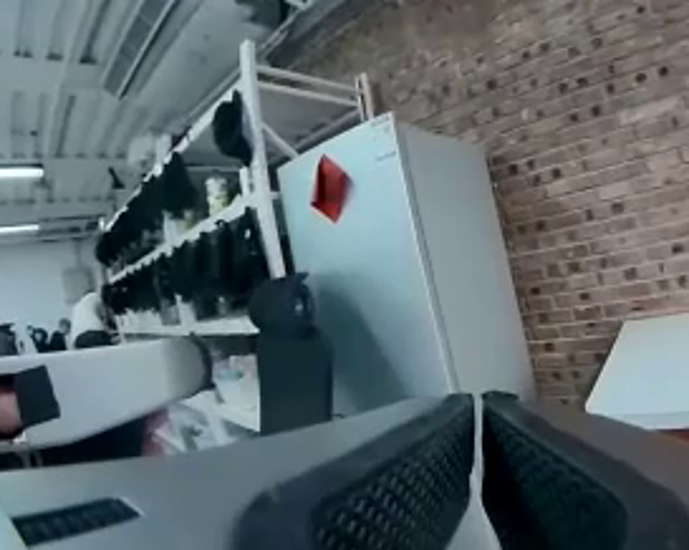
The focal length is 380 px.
Question: Work out how much farther the point at (x=150, y=142) lies from the camera than the point at (x=556, y=213) does. Reply in plain English.
Answer: From the camera, the point at (x=150, y=142) is more distant than the point at (x=556, y=213) by 1.10 m.

Question: For the point at (x=495, y=87) and the point at (x=152, y=16), whose distance to the camera is larger? Reply in plain English.
Answer: Out of the point at (x=495, y=87) and the point at (x=152, y=16), the one further from the camera is the point at (x=152, y=16).

Question: If I drew a straight line from the point at (x=556, y=213) to the point at (x=147, y=66), how long would it be? Reply in plain English.
Answer: Measured point to point, the point at (x=556, y=213) and the point at (x=147, y=66) are 2.38 m apart.

